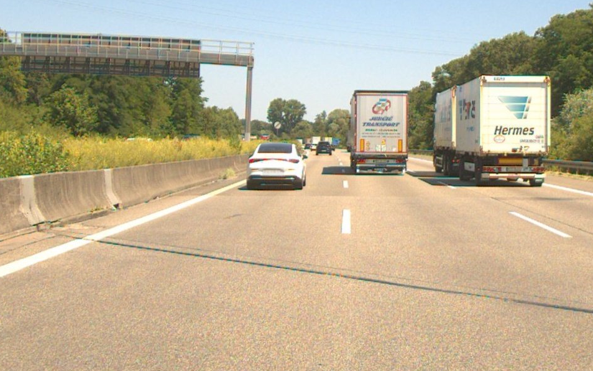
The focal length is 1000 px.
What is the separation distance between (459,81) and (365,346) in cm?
3690

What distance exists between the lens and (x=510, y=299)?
9692 mm

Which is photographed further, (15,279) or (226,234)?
(226,234)

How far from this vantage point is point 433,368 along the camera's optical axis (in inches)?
268

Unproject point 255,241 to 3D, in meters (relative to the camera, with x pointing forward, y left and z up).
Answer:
(15.09, 0.61, -0.80)

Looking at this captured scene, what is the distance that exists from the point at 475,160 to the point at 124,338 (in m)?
32.8

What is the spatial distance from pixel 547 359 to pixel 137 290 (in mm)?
4702

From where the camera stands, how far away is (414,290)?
10.4 metres

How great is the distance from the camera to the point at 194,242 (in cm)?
1507

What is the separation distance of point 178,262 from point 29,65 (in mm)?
67910

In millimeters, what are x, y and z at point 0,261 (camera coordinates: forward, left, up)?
(12469, 3565, -872)

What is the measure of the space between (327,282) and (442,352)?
3.64 m

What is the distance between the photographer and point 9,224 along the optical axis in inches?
615

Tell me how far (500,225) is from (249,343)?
1143cm

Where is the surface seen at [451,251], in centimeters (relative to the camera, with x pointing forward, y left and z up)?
(1428, -222, -90)

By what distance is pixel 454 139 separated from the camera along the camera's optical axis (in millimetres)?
43677

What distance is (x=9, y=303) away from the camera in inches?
372

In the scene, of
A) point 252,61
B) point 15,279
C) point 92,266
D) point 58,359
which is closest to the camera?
point 58,359

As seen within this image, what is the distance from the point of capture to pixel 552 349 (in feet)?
24.1

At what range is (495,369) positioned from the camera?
6726mm

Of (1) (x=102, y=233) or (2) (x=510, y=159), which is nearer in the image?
(1) (x=102, y=233)

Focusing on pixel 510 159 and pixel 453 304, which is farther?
pixel 510 159

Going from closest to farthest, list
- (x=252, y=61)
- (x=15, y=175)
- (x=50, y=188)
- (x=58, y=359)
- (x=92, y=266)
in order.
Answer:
(x=58, y=359) → (x=92, y=266) → (x=15, y=175) → (x=50, y=188) → (x=252, y=61)
